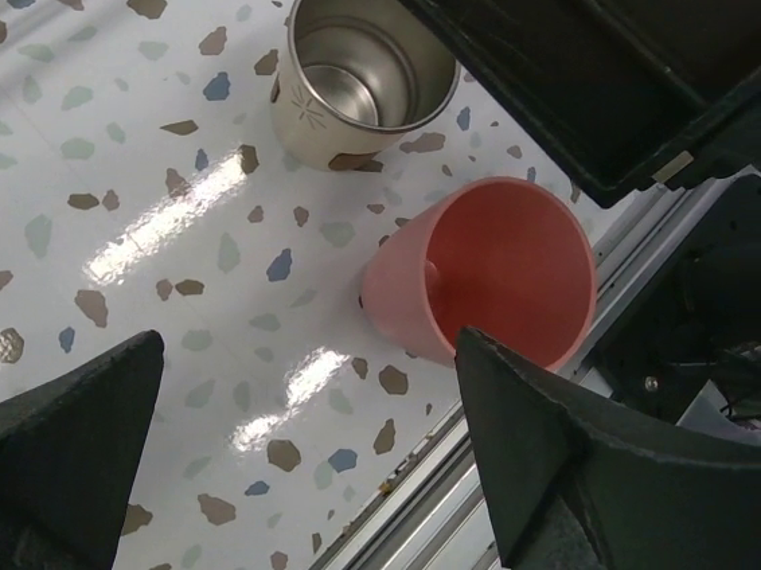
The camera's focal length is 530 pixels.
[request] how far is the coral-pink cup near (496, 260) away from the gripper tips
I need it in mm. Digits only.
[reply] 131
